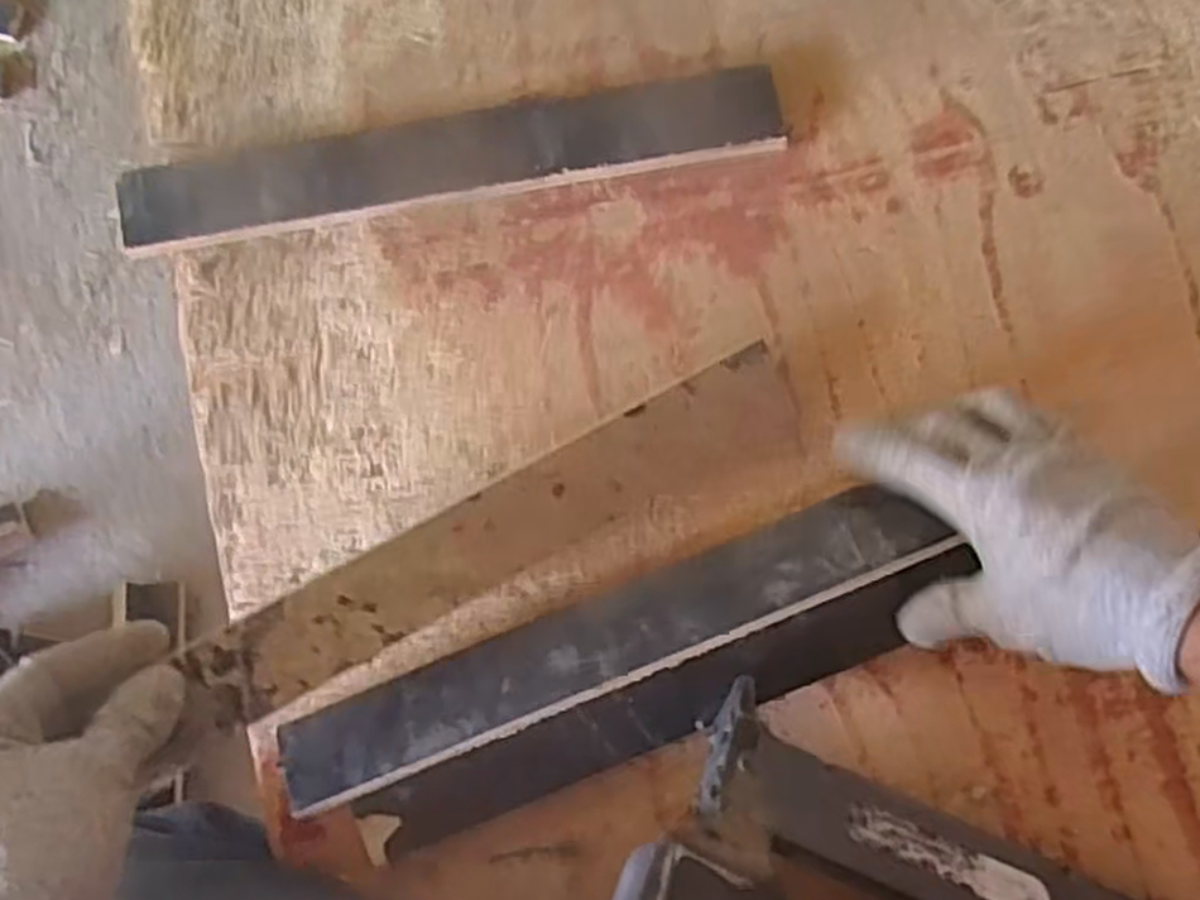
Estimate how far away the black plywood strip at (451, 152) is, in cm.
54.2
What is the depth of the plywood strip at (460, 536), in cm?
48.5
